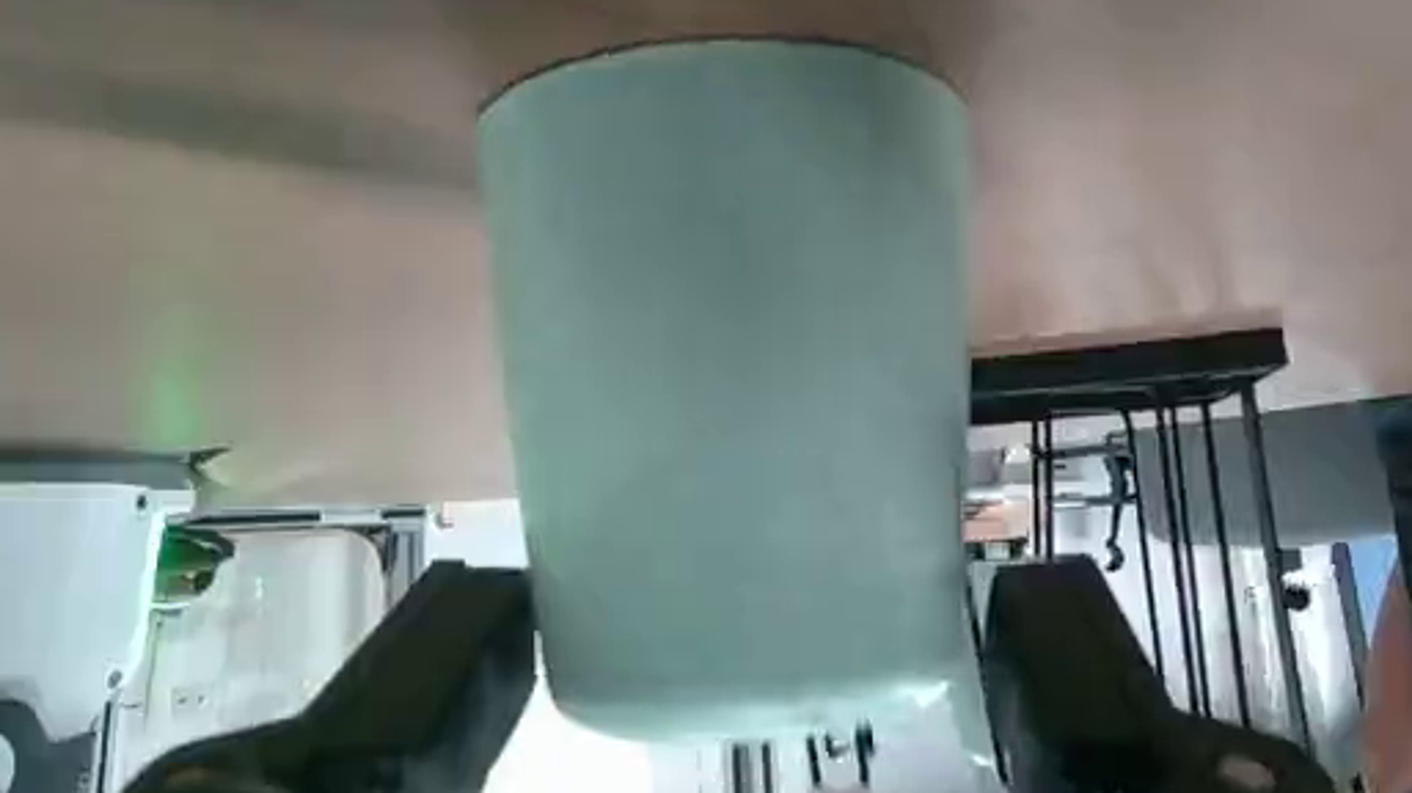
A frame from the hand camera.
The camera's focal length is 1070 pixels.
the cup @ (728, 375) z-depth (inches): 5.0
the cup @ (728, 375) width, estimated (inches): 2.4
